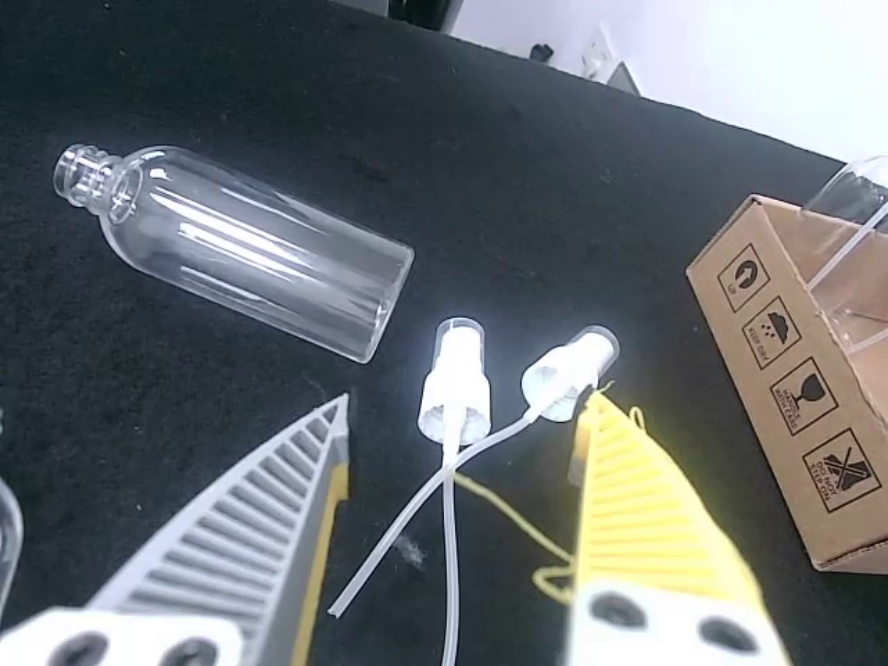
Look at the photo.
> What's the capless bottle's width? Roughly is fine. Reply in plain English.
That'd be about 45 mm.
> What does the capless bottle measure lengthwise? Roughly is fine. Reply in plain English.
It's 122 mm long.
